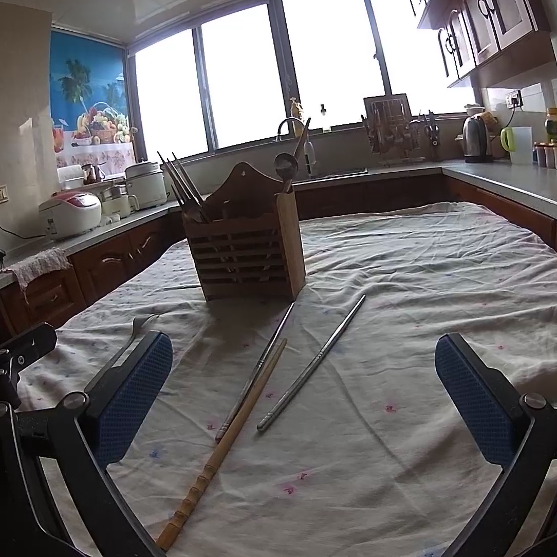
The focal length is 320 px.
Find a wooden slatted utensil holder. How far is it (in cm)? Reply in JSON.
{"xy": [247, 252], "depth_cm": 40.4}
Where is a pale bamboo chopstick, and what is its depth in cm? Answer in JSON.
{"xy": [210, 469], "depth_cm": 16.0}
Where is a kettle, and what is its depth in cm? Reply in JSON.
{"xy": [476, 135], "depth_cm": 127.8}
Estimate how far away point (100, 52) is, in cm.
180.3
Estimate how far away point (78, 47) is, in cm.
155.9
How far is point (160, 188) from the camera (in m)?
1.922
